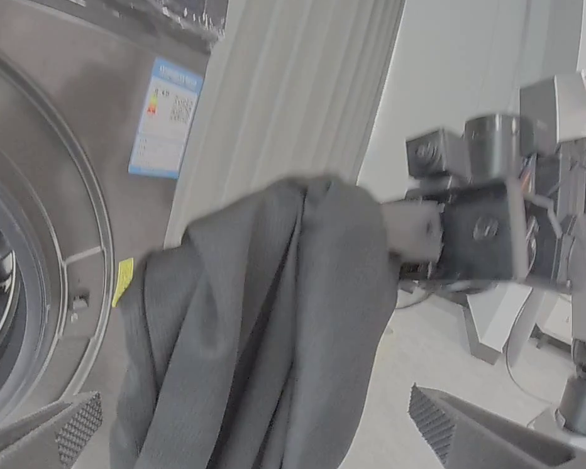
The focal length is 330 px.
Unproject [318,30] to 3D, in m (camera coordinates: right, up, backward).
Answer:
(0.126, 0.858, -1.248)

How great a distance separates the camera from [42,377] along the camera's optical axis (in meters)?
0.261

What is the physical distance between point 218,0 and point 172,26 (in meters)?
0.067

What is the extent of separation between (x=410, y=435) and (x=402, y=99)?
2.207 m

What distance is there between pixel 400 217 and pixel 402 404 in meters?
1.120

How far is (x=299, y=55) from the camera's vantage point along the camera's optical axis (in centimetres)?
119.4

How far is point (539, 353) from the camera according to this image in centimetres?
190.2

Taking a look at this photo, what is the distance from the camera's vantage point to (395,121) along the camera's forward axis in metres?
2.368

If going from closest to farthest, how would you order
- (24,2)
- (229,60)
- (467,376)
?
(24,2), (229,60), (467,376)

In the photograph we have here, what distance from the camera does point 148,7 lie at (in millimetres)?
216

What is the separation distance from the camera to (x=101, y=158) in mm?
243

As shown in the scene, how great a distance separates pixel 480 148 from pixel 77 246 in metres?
0.344

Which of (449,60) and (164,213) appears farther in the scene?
(449,60)

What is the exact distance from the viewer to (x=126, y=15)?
206 mm

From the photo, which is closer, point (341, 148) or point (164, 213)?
point (164, 213)

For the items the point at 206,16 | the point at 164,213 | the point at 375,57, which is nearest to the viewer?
the point at 206,16

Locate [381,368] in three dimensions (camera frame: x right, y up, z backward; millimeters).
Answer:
(363, -533, -1247)

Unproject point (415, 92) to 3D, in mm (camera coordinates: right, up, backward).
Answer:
(930, 1050, -2277)

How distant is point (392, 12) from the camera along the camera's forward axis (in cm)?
197.0

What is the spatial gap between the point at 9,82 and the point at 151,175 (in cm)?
15.6

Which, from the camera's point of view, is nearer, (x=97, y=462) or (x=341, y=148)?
(x=97, y=462)

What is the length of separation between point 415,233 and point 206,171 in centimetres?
94.6

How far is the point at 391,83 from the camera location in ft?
7.658
